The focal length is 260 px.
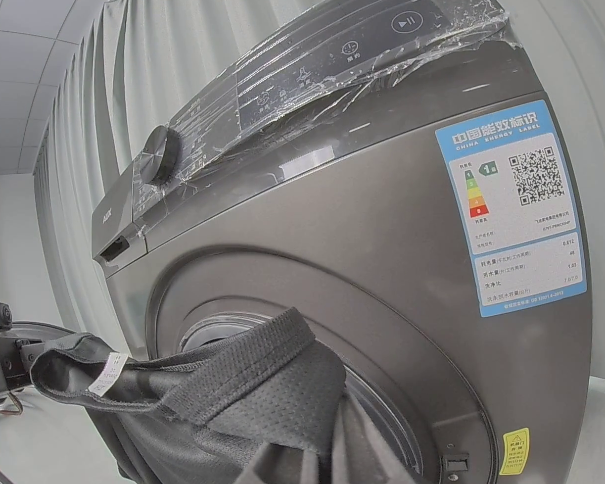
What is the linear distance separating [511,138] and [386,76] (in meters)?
0.08

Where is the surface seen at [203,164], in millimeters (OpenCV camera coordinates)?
(-88, -69, 216)

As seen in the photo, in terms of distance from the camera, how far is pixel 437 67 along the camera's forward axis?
120 mm

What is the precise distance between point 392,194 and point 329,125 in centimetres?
6.1

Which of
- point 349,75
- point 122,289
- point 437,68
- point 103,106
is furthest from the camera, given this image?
point 103,106

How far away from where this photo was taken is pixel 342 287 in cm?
18.2

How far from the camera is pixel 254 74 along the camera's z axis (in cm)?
19.1

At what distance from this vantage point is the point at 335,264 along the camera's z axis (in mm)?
179

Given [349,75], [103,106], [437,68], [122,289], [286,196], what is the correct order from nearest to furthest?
[437,68] < [349,75] < [286,196] < [122,289] < [103,106]

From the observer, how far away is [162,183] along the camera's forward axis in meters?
0.24

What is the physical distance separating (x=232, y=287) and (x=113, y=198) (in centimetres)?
25.4

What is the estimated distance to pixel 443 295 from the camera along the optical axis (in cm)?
14.4

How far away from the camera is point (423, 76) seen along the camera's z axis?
0.13 meters

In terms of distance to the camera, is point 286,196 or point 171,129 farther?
point 171,129

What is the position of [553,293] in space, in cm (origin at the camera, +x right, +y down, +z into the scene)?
(14.8, 3.0, 10.8)

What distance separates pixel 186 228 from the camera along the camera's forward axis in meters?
0.25

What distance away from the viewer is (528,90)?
0.10 metres

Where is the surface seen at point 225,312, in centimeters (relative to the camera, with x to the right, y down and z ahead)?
(-8.0, 7.2, 25.5)

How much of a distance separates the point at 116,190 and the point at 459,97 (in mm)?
413

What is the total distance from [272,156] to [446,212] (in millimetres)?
125

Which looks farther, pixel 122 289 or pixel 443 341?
pixel 122 289

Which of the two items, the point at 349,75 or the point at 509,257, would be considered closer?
the point at 509,257

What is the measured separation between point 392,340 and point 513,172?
0.443 feet
